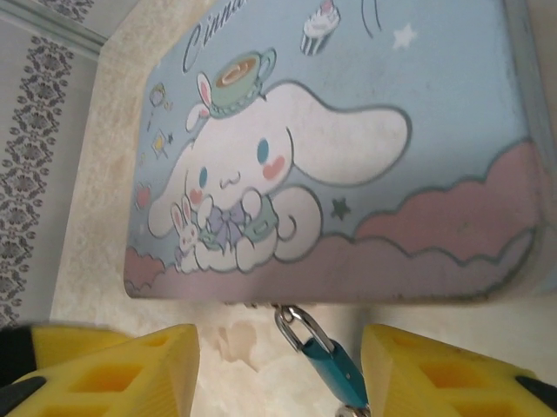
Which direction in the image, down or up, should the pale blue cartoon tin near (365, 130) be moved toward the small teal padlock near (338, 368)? down
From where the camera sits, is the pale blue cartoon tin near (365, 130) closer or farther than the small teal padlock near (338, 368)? closer
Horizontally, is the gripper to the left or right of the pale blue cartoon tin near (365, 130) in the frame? left
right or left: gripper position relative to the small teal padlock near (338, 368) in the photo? left
